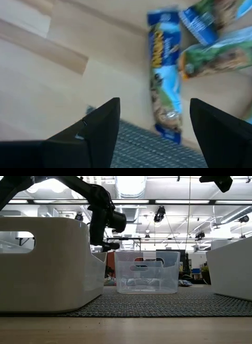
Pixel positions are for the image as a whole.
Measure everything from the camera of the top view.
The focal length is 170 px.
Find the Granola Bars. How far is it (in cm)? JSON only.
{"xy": [165, 79], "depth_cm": 15.9}
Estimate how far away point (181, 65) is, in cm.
15.7
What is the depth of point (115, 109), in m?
0.090
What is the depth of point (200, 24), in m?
0.152
